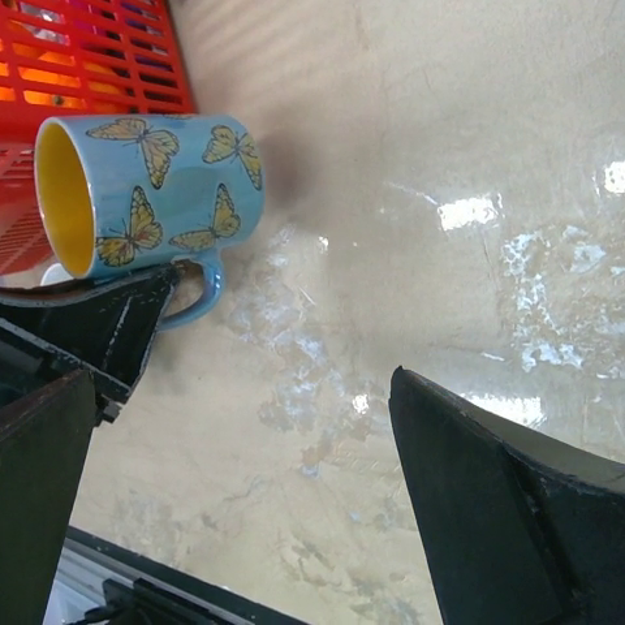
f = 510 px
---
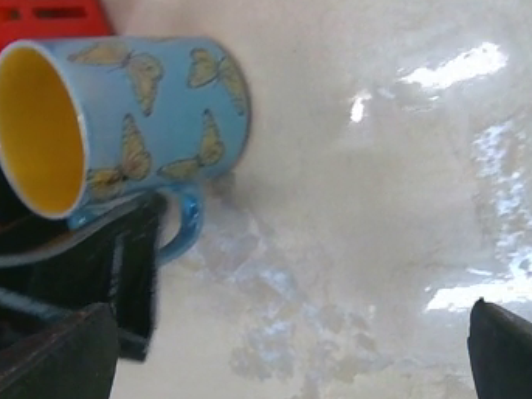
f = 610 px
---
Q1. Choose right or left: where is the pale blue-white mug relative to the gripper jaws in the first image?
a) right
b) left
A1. b

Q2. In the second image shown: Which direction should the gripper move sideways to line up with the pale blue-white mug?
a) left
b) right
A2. a

